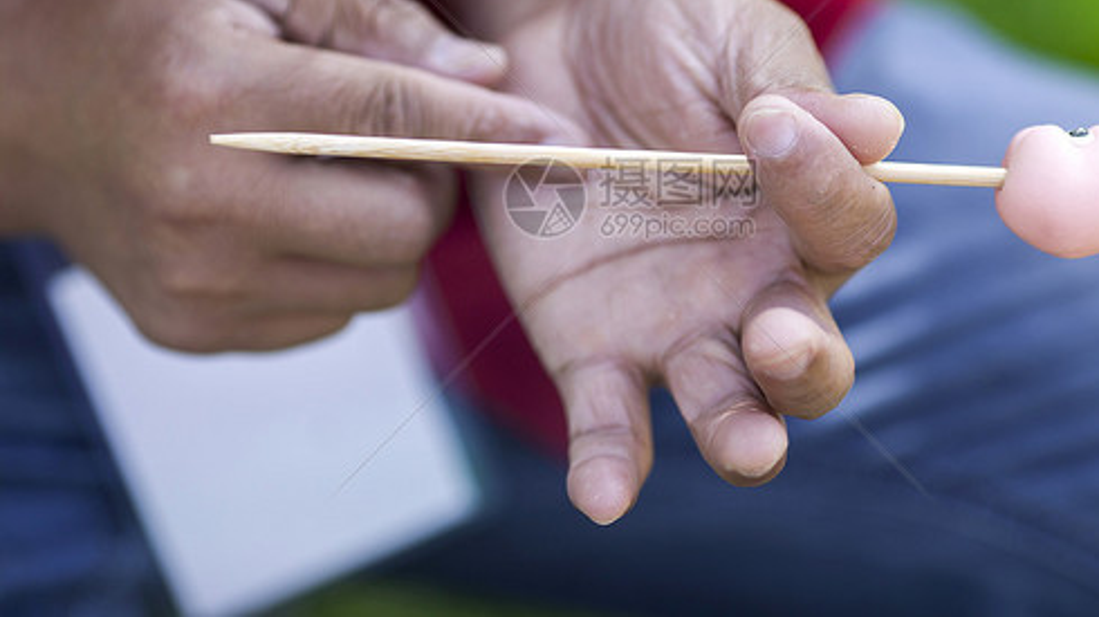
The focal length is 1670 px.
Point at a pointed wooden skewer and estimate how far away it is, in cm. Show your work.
Location: (561, 153)
Edges: (211, 140), (1005, 173)
Span in the image = √((1005 − 211)² + (173 − 140)²) = 795 px
True span ≈ 16.6 cm
Depth = focal length × true span ÷ span in the image = 1670 × 16.6 ÷ 795 = 34.9 cm
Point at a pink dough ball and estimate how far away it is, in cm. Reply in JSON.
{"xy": [1073, 189], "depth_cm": 34.6}
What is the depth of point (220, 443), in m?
0.472
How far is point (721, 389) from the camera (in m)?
0.352
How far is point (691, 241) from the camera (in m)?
0.373
